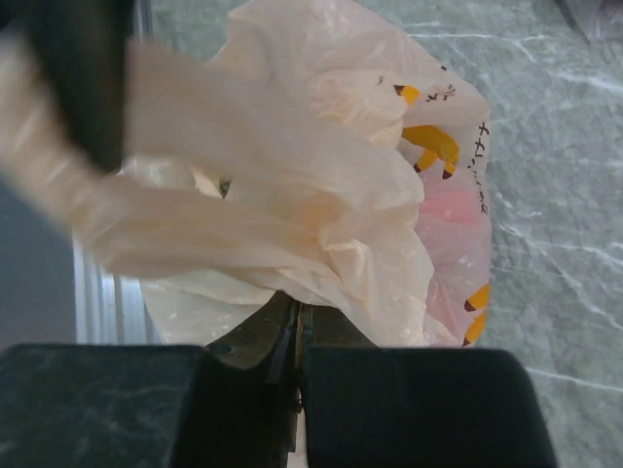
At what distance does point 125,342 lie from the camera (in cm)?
35.4

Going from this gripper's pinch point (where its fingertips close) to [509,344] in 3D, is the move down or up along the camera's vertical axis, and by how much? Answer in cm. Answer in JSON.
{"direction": "down", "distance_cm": 7.4}

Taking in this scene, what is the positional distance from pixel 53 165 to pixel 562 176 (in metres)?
0.369

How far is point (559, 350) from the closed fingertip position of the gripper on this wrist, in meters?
0.265

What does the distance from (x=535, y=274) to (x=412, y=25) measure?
0.259 metres

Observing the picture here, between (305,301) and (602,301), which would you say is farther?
(602,301)

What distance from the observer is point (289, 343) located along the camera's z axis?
0.083 m

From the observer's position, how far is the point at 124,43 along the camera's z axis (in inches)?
2.88

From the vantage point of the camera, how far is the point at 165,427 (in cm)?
3.0

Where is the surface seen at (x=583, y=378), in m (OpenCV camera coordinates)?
(0.210, 0.116, 0.300)

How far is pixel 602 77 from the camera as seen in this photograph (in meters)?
0.338

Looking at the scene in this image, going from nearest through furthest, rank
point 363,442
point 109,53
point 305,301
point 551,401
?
1. point 363,442
2. point 109,53
3. point 305,301
4. point 551,401

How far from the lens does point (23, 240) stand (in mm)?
387

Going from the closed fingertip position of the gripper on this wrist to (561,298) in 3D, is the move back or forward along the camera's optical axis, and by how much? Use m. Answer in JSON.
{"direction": "forward", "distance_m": 0.162}

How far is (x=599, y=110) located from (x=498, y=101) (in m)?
0.085

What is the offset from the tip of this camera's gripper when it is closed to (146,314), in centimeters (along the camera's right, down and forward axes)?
(-15.6, 5.9, 20.7)

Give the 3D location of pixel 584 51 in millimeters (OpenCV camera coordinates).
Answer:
(242, -164, 344)

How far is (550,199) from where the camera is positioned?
32.6cm

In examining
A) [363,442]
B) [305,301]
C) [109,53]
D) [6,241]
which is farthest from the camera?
[6,241]

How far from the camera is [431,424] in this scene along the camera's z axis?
0.097ft

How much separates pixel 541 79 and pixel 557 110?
0.108 ft

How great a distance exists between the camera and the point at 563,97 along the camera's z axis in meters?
0.339

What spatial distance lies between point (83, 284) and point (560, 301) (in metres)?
0.432

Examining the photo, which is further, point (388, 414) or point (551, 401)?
point (551, 401)

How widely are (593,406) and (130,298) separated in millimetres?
404

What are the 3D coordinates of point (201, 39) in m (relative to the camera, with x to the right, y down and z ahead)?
(-0.124, -0.203, 0.402)
